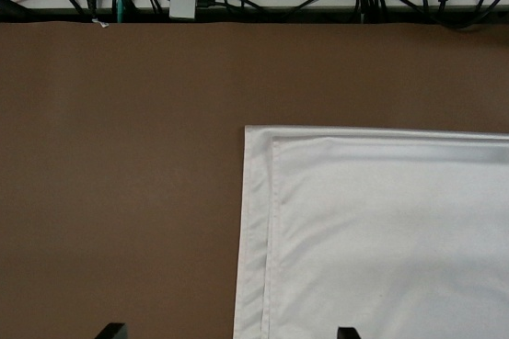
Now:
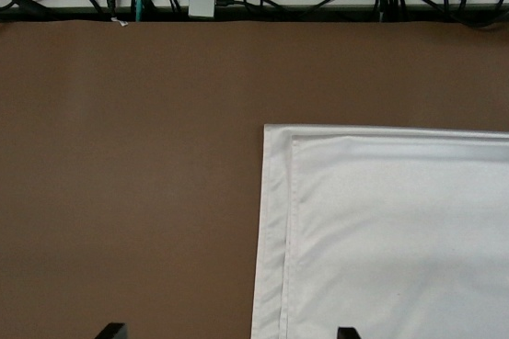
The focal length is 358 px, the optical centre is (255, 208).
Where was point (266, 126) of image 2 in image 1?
[247, 127]
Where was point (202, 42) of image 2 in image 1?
[183, 44]
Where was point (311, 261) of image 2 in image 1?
[293, 262]
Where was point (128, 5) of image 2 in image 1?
[109, 6]
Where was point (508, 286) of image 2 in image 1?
[490, 287]
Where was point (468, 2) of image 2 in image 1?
[448, 3]
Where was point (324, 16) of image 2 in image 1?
[306, 18]
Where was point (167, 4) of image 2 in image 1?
[149, 5]
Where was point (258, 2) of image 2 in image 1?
[239, 3]
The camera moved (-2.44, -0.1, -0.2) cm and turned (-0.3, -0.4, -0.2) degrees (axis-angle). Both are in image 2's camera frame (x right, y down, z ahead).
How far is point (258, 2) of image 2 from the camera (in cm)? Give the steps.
In image 1: (239, 3)
Lens distortion: small
With the camera's turn undone = (239, 3) rotated by (0.3, 0.4, 0.2) degrees = (242, 1)
Disparity in x = 242 - 258 = -16 px
Pixels from centre = 242 - 255 = -13 px
Depth = (focal length × move right - pixels from centre × move ahead) / disparity = (358 × (-2.44) - (-13) × (-0.2)) / (-16) = (-873.52 - 2.6) / (-16) = -876.12 / (-16) = 54.8 cm
